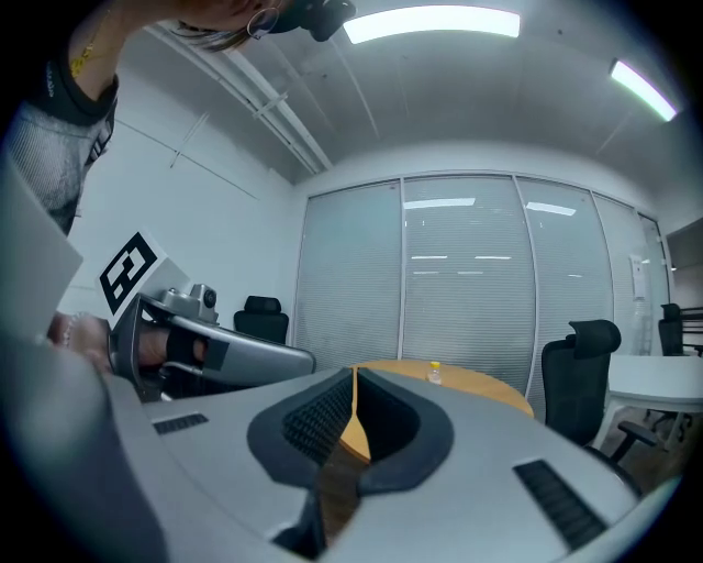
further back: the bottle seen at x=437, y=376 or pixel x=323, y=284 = pixel x=323, y=284
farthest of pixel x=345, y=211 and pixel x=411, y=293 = pixel x=345, y=211
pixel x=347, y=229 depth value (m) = 1.6
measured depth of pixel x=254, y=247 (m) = 1.6
